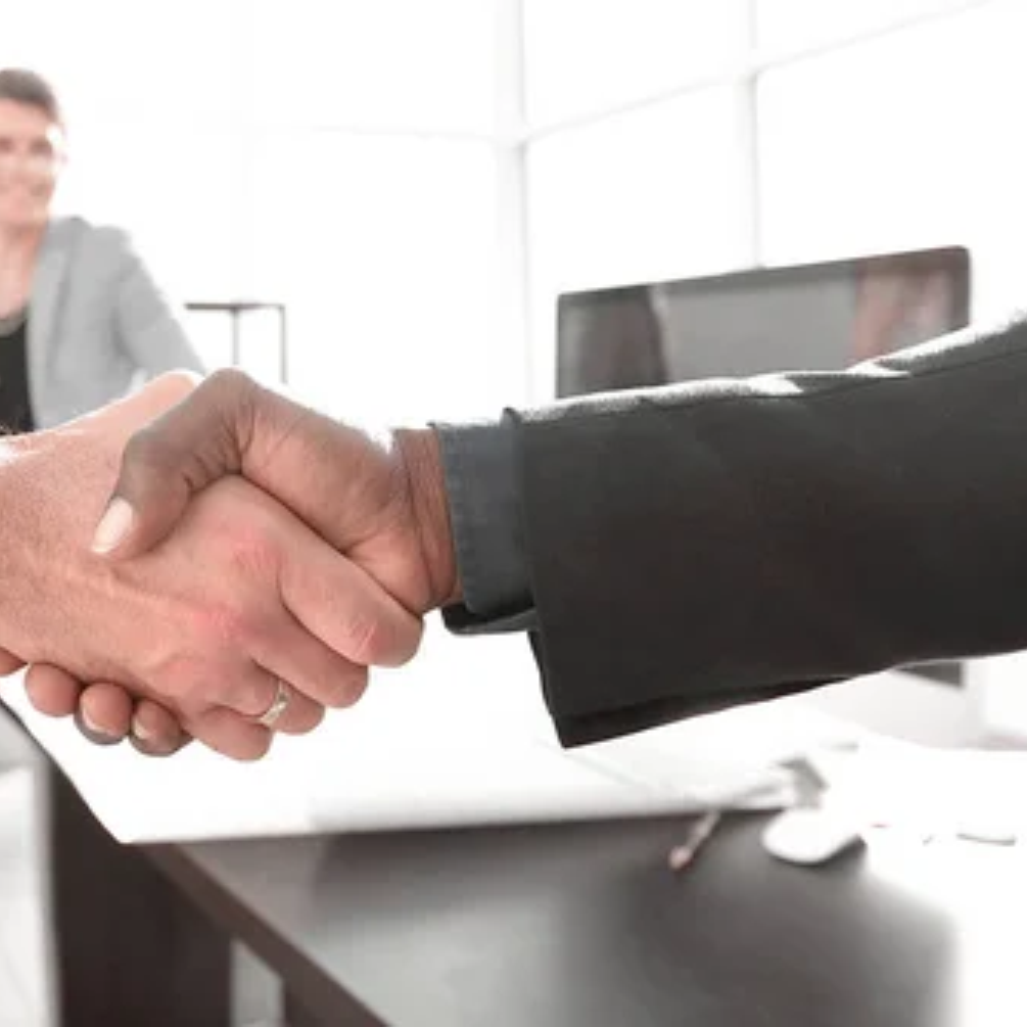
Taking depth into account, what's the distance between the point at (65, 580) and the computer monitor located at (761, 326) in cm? ~103 centimetres
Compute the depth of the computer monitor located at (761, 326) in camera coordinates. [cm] ~252 centimetres
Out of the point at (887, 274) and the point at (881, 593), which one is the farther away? the point at (887, 274)
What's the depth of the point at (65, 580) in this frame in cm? ~187 centimetres
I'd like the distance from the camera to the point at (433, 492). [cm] ~192 centimetres
